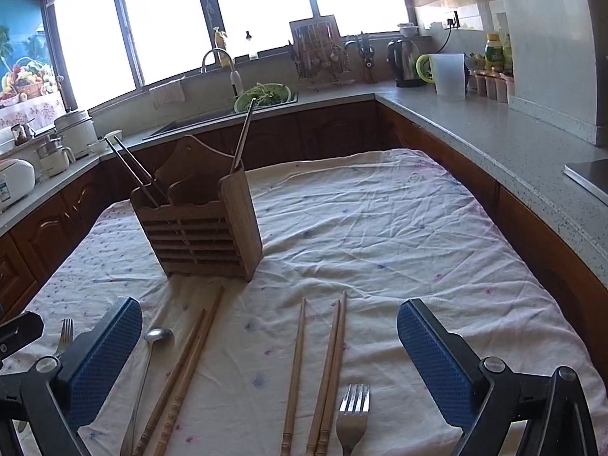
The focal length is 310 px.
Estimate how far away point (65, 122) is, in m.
1.599
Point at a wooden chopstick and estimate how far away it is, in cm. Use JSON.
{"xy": [299, 349], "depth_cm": 27.7}
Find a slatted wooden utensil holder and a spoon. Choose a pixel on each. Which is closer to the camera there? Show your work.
Slatted wooden utensil holder: at (207, 229), depth: about 37.2 cm
Spoon: at (154, 335), depth: about 32.8 cm
Depths: 32.8 < 37.2
Closer: spoon
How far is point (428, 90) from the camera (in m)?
1.058
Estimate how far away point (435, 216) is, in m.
0.408
